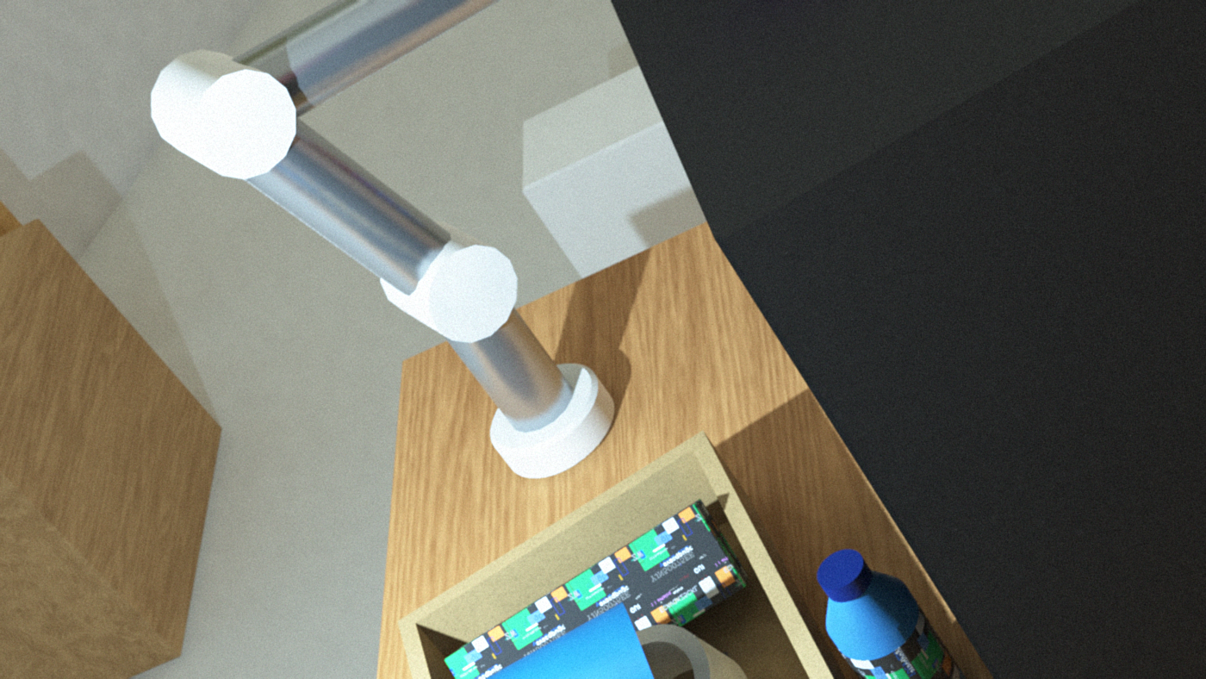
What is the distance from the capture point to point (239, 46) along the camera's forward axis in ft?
14.589

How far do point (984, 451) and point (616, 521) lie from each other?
1.655ft

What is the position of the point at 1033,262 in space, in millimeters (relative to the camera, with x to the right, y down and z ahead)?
(202, -36, 999)

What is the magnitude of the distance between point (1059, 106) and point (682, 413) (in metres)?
0.746

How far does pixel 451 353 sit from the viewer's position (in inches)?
74.77

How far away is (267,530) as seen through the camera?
3093 millimetres

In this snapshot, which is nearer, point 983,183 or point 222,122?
point 983,183

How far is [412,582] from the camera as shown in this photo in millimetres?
1689

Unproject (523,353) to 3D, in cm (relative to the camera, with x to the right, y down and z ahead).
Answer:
(-6.2, 1.1, 165.2)

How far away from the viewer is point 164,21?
170.29 inches

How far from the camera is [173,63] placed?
59.28 inches

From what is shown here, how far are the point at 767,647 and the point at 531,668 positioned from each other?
0.195 metres

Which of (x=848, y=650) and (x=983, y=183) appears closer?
(x=983, y=183)

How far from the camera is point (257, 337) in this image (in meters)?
3.517

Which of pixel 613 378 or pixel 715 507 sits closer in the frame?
pixel 715 507

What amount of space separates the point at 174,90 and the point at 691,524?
0.467 m

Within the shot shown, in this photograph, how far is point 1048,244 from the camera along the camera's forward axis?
3.266 ft
